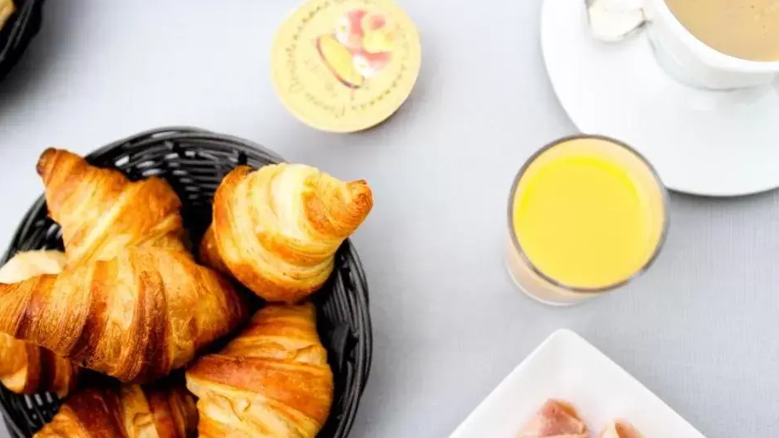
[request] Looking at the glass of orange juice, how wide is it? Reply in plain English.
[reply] Around 2.7 in across.
